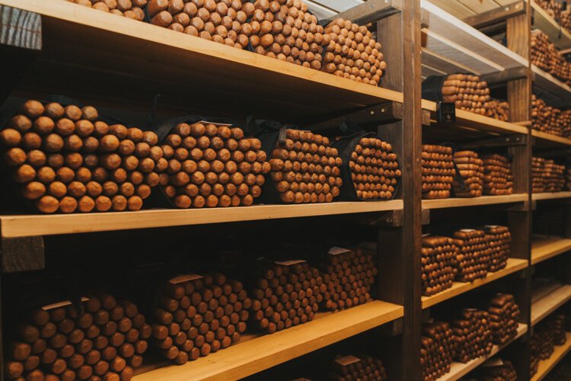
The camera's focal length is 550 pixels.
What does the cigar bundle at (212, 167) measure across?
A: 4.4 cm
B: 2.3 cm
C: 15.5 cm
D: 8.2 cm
C
